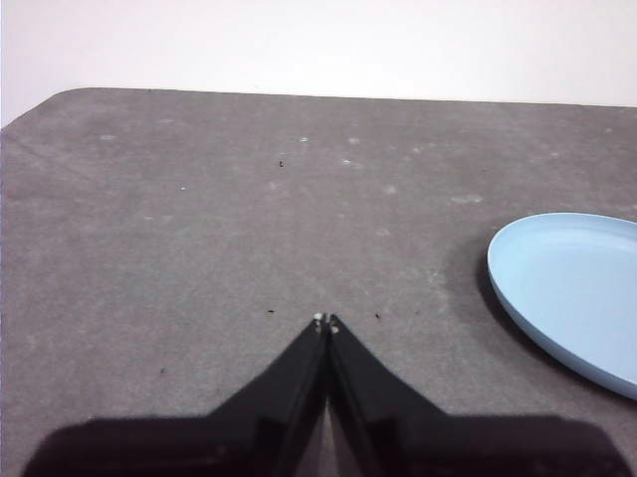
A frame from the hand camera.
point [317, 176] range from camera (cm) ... 48.5
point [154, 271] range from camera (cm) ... 33.3
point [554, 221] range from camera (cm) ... 38.4
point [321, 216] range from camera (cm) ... 41.4
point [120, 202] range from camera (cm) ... 41.6
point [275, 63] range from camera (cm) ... 70.7
